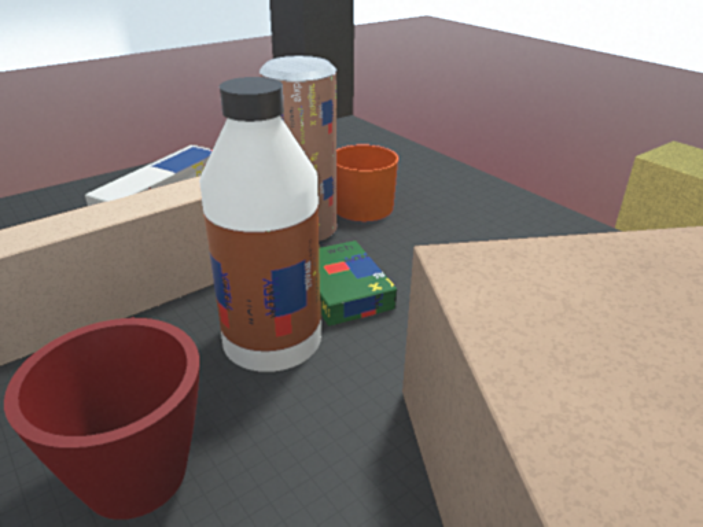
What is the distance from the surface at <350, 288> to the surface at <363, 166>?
17.9 centimeters
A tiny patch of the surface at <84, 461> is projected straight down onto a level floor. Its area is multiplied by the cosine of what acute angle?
80 deg
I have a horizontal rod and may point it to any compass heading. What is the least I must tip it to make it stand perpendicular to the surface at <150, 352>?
11 deg
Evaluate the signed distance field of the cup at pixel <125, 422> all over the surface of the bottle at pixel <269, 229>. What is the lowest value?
4.7 centimeters
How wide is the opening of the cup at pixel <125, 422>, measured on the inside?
6.5 centimeters
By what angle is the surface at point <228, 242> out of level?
90 deg
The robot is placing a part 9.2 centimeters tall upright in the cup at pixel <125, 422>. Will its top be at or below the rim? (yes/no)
No
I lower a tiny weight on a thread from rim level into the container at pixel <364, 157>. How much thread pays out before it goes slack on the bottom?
4.5 centimeters
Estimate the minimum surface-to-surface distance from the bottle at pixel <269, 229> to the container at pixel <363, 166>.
13.1 centimeters
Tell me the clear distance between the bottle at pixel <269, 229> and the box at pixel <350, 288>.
0.6 centimeters
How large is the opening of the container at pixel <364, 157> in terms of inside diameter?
5.5 centimeters
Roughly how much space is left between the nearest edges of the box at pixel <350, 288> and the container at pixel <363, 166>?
6.1 centimeters
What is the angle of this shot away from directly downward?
57 deg
